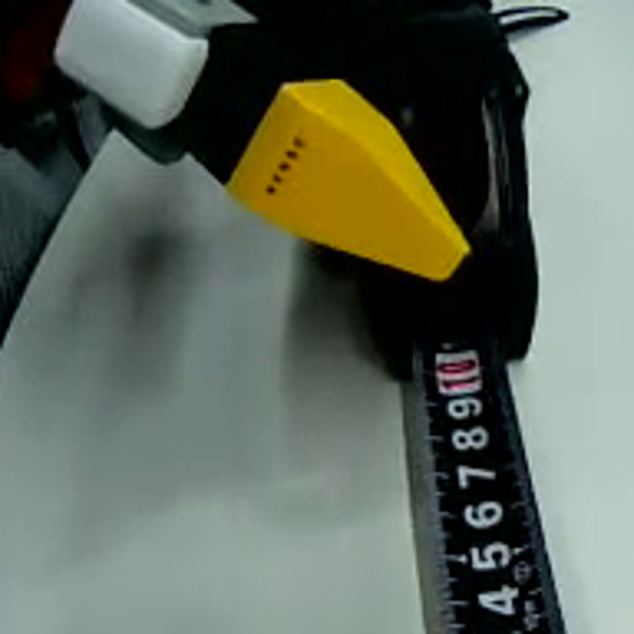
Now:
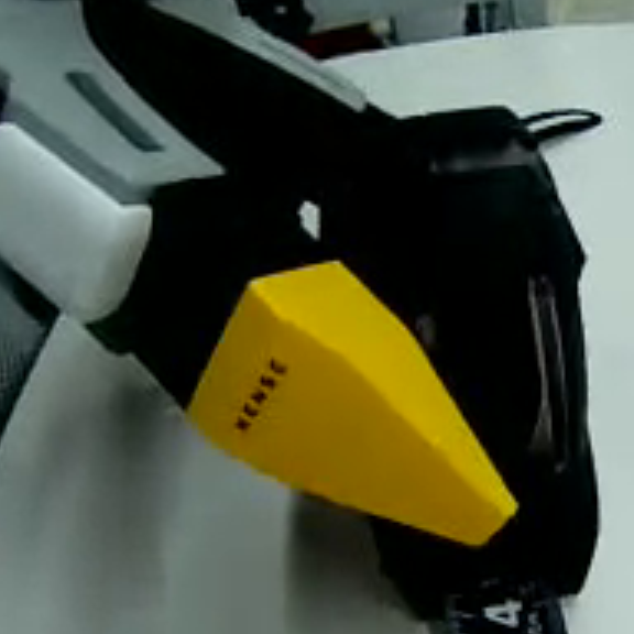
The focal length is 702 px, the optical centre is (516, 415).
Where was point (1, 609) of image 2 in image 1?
[29, 426]
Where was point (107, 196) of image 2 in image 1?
[176, 32]
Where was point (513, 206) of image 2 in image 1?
[476, 48]
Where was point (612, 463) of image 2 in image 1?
[564, 281]
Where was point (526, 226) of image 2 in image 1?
[485, 62]
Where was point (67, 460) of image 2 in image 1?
[90, 302]
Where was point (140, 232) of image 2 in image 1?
[200, 57]
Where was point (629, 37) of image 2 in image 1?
out of view
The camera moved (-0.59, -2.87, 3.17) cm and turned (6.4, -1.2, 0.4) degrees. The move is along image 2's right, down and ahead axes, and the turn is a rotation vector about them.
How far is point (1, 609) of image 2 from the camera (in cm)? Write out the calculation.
In image 1: (29, 426)
Lens distortion: too large to triangulate
Depth ≈ 14.9 cm
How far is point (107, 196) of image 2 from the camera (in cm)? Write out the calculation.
In image 1: (176, 32)
Lens distortion: too large to triangulate
Depth ≈ 8.6 cm
